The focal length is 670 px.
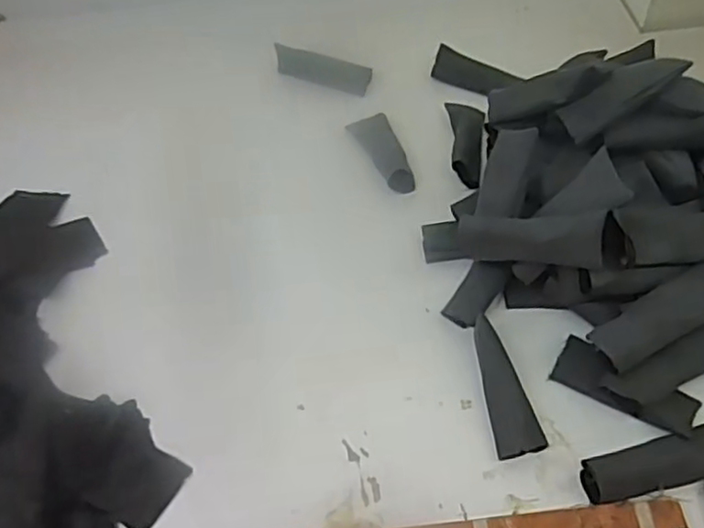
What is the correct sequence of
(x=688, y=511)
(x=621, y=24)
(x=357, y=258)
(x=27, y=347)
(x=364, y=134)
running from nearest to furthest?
(x=688, y=511)
(x=27, y=347)
(x=357, y=258)
(x=364, y=134)
(x=621, y=24)

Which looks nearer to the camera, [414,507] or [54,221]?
[414,507]

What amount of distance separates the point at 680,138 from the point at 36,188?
0.607 metres

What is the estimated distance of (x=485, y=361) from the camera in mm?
503

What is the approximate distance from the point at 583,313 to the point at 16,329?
457 mm

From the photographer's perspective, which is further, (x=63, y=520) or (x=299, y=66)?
(x=299, y=66)

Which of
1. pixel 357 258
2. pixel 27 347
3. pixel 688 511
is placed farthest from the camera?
pixel 357 258

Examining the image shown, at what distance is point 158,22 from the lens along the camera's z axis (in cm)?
87.3

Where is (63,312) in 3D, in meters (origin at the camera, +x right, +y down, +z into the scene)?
(-0.245, 0.041, 0.581)

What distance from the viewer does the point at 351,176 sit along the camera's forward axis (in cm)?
66.5

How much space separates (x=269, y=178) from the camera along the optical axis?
0.678 metres

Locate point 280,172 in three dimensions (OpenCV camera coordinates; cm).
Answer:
(-7.2, -9.2, 68.0)

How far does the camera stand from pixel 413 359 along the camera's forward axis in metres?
0.532

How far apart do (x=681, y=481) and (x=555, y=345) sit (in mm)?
129

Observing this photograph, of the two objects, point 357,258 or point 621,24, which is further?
point 621,24

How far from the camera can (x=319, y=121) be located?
712mm

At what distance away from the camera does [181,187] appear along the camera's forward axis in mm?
674

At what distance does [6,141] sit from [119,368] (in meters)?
0.340

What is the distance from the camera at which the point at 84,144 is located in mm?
734

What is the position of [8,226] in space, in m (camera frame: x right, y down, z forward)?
(-0.321, -0.035, 0.640)

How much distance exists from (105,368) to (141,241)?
0.432ft

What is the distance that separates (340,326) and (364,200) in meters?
0.145

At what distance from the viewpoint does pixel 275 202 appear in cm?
66.1
